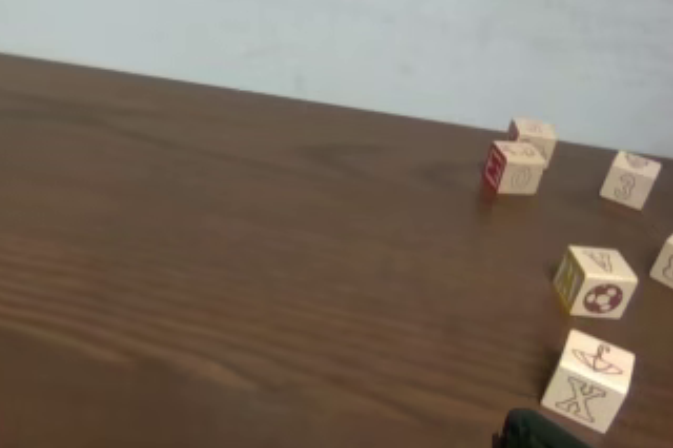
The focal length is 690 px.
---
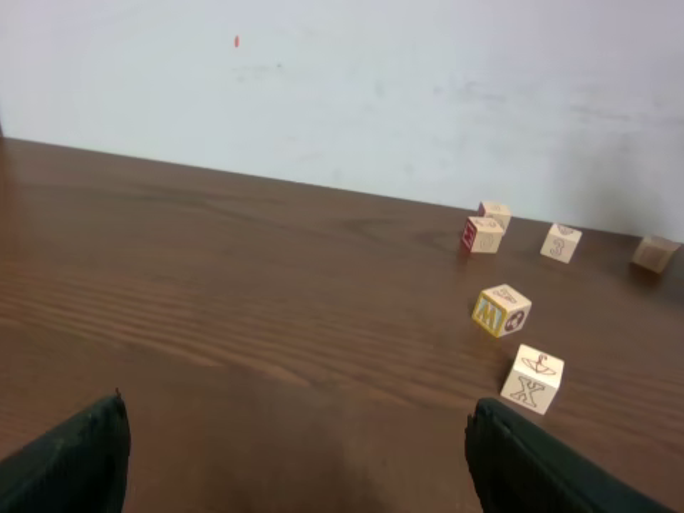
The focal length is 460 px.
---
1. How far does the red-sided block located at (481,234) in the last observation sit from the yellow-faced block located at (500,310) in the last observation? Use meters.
Roughly 0.133 m in a straight line.
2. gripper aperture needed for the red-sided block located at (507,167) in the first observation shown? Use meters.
0.042 m wide.
